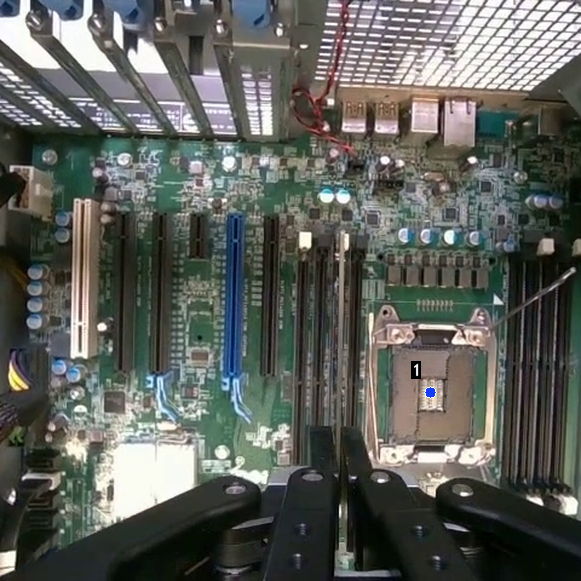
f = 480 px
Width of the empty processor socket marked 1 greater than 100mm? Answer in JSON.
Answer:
{"estimate": false}
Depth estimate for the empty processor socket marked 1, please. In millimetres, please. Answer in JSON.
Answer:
{"estimate_mm": 278}
